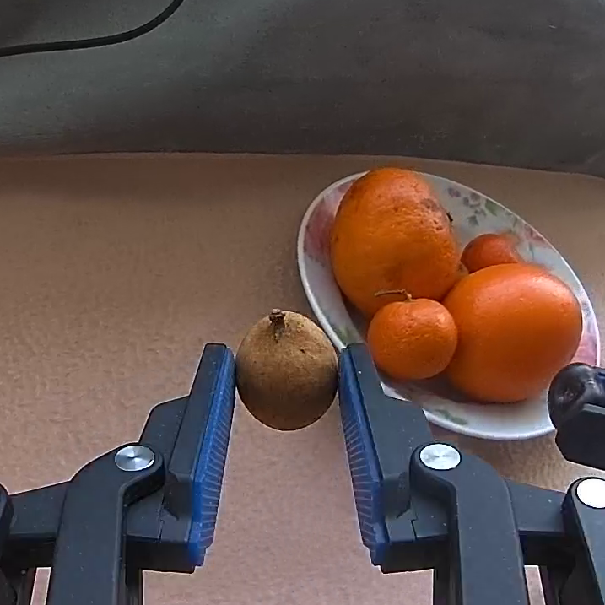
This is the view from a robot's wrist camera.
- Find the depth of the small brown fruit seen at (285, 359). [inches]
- ~4.6 in.
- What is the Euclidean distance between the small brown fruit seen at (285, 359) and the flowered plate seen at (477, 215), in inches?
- ~9.4 in.
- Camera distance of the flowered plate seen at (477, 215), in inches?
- ~12.6 in.
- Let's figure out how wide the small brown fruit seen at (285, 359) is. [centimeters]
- ~2.5 cm.
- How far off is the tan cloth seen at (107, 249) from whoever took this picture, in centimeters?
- ~24.7 cm.
